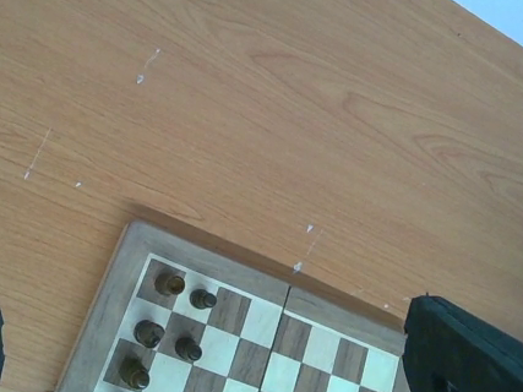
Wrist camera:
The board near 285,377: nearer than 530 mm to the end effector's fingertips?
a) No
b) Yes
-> b) Yes
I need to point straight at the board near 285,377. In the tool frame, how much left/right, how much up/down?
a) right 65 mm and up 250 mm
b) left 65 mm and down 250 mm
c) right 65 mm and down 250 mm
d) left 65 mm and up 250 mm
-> c) right 65 mm and down 250 mm
